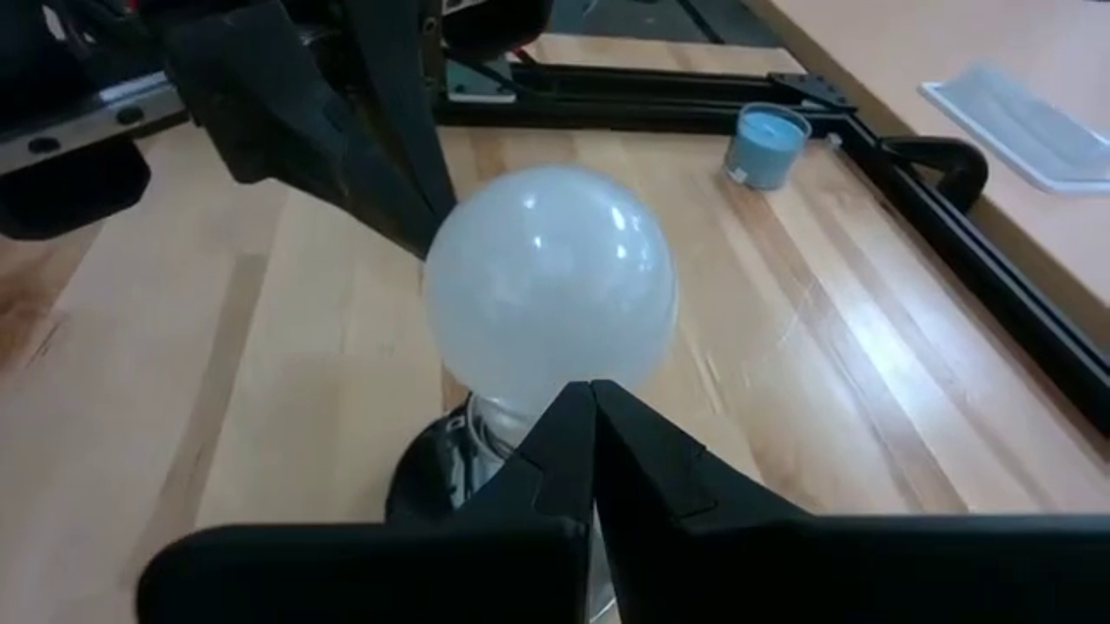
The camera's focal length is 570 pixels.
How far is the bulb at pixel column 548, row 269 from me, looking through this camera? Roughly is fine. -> 5 inches
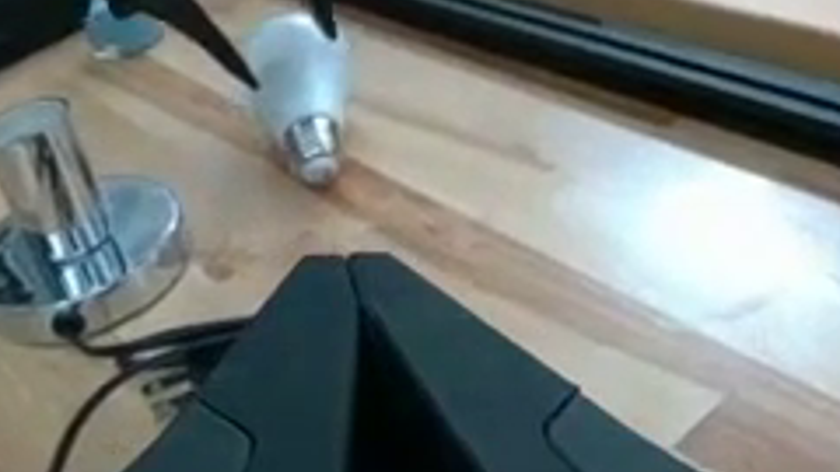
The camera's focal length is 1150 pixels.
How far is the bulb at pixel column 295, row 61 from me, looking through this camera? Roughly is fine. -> 21 inches
